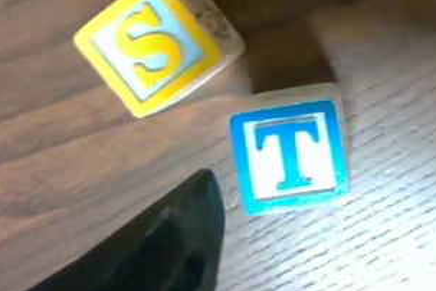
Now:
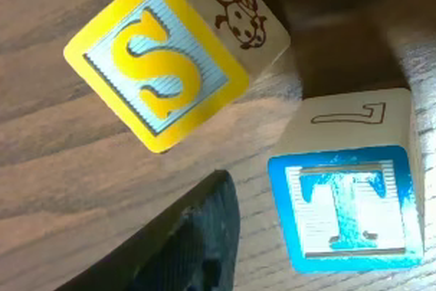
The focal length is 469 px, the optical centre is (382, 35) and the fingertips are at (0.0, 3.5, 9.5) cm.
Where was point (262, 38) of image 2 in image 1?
[228, 34]
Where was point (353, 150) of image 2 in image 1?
[295, 106]
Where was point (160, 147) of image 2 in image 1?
[144, 112]
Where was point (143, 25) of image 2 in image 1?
[142, 15]
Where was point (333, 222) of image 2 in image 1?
[279, 169]
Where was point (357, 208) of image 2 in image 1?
[298, 155]
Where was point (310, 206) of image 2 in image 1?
[261, 155]
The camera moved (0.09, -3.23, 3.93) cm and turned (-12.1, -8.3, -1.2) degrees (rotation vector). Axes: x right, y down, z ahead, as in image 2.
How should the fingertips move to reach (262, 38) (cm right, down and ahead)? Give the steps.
Match in image 1: (228, 34)
Lens distortion: small
Without the rotation = (228, 34) rotated by (12.1, 8.3, 1.2) degrees = (299, -67)
Shift in y = -67 - 38 = -105 px
Pixels from centre = -67 - 35 = -102 px
Depth = (focal length × move down - pixels from centre × move ahead) / shift = (469 × (-3.23) - (-102) × 3.93) / (-105) = (-1514.87 - (-400.86)) / (-105) = -1114.01 / (-105) = 10.6 cm
Right of the camera = (x - centre x) × depth / focal length = (262 - 382) × 10.6 / 469 = -2.7 cm
Down from the camera = (y - centre y) × depth / focal length = (38 - 35) × 10.6 / 469 = 0.1 cm
Offset = (right, down, depth) - fingertips = (-2.7, 0.1, 10.6) - (0.0, 3.5, 9.5) = (-2.7, -3.4, 1.1) cm
Between the fingers? no
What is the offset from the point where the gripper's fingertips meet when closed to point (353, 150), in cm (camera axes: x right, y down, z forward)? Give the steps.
Match in image 1: (295, 106)
Lens distortion: small
Without the rotation = (295, 106) rotated by (12.1, 8.3, 1.2) degrees = (364, 5)
Shift in y = 5 - 150 = -145 px
Pixels from centre = 5 - 35 = -30 px
Depth = (focal length × move down - pixels from centre × move ahead) / shift = (469 × (-3.23) - (-30) × 3.93) / (-145) = (-1514.87 - (-117.9)) / (-145) = -1396.97 / (-145) = 9.6 cm
Right of the camera = (x - centre x) × depth / focal length = (353 - 382) × 9.6 / 469 = -0.6 cm
Down from the camera = (y - centre y) × depth / focal length = (150 - 35) × 9.6 / 469 = 2.4 cm
Offset = (right, down, depth) - fingertips = (-0.6, 2.4, 9.6) - (0.0, 3.5, 9.5) = (-0.6, -1.1, 0.1) cm
Between the fingers? maybe
